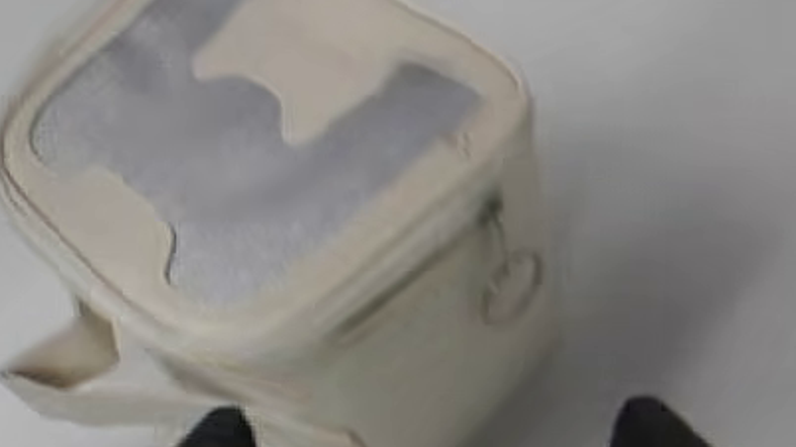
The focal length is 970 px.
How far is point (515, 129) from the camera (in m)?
0.29
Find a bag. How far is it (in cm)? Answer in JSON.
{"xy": [280, 198], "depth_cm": 29.2}
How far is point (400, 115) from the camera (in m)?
0.30
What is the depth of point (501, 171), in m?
0.29
